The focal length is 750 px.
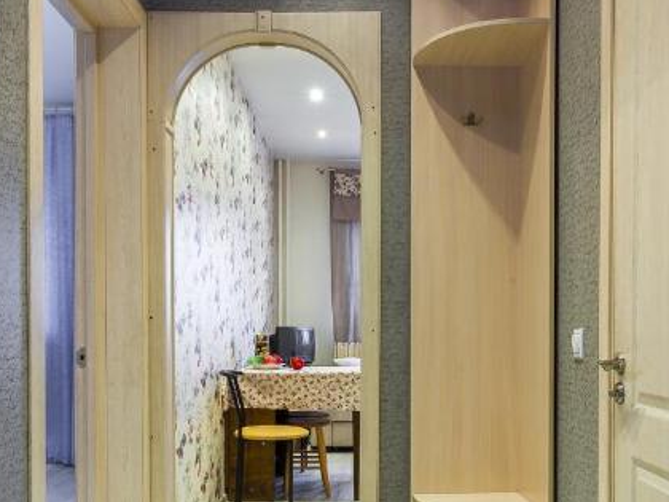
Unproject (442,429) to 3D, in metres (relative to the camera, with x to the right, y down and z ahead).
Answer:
(0.41, 0.69, 2.77)

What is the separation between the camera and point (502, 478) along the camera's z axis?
2.76 metres

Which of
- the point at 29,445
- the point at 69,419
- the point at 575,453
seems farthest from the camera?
the point at 69,419

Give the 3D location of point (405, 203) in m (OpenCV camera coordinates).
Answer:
(0.28, -0.17, 2.94)

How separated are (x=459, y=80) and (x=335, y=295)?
502 cm

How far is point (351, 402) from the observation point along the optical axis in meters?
4.76

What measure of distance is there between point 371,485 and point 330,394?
1913mm

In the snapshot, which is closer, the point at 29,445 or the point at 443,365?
the point at 29,445

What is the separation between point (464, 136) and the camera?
2910 millimetres

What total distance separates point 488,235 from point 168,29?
1479 mm

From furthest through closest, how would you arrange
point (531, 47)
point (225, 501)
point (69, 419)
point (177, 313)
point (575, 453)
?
point (69, 419)
point (225, 501)
point (177, 313)
point (531, 47)
point (575, 453)

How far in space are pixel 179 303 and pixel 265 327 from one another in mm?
3540

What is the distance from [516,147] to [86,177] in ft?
5.37

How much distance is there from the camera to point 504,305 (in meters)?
2.83

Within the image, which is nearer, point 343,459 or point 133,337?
point 133,337

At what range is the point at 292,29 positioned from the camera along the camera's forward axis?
3.04m

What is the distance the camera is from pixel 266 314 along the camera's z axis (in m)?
7.32

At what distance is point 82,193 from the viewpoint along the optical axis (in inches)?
114

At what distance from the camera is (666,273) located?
1.64 metres

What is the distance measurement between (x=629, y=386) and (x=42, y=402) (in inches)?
58.9

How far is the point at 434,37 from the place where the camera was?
9.33 ft

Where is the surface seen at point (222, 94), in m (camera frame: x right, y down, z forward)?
(-0.71, -0.98, 5.00)

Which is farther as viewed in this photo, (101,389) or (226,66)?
(226,66)
